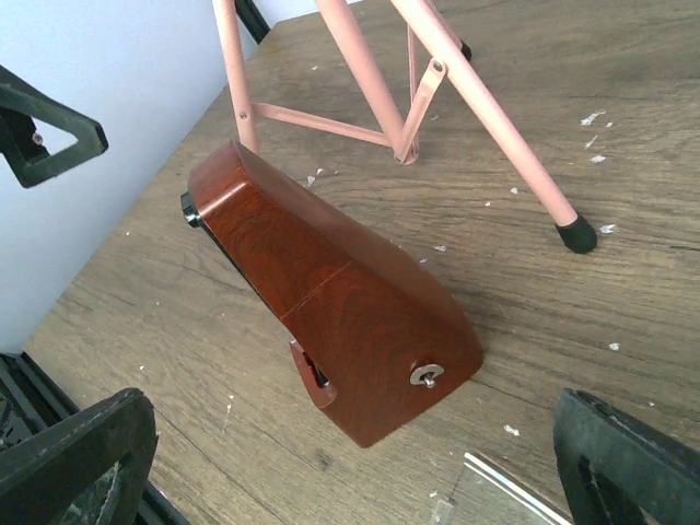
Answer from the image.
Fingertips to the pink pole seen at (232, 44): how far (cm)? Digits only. 27.3
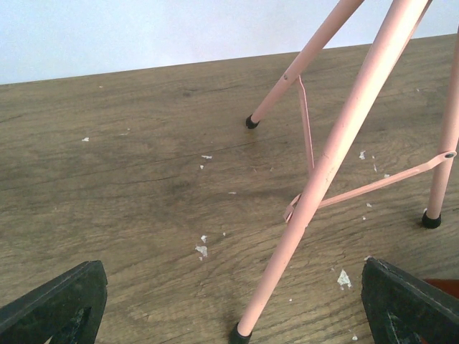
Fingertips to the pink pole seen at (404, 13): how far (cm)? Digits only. 14.1
